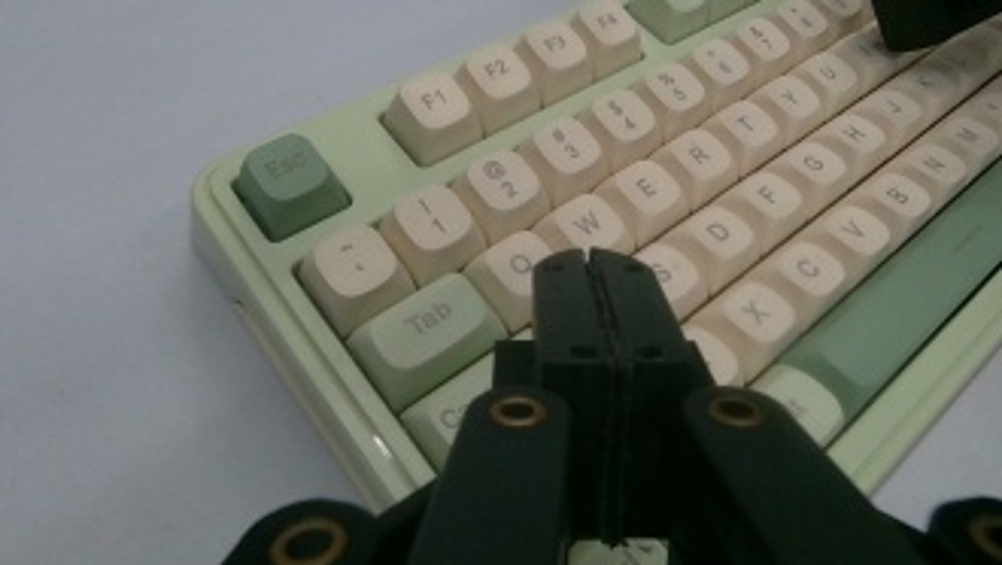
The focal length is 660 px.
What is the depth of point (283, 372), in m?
0.143
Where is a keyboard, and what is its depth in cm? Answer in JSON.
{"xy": [857, 192], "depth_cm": 16.6}
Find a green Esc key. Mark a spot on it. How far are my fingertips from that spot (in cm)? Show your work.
Where the fingertips would meet: at (572, 311), depth ≈ 11.4 cm
Green Esc key: at (289, 189), depth ≈ 13.6 cm
Ahead = object depth - fingertip depth = 13.6 - 11.4 = 2.2 cm
Right of the fingertips ≈ -5.7 cm
Down from the fingertips ≈ -2.4 cm
Straight-line distance = sqrt(ahead^2 + right^2 + down^2) = sqrt(2.2^2 + (-5.7)^2 + (-2.4)^2) = 6.6 cm
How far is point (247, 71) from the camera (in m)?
0.211
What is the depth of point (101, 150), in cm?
18.8
